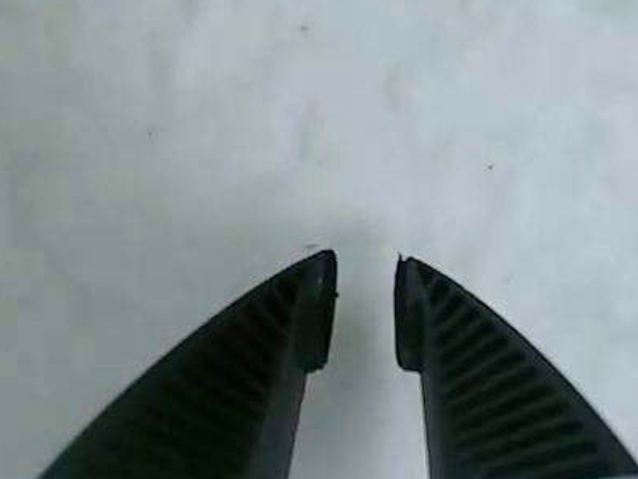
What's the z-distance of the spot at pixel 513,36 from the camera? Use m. 0.159 m
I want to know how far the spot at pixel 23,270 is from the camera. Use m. 0.162 m
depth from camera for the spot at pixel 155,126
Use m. 0.162 m
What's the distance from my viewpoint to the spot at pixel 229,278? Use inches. 6.3 in
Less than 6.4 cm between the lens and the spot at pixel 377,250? nope
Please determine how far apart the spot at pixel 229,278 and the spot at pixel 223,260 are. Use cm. 0.4 cm
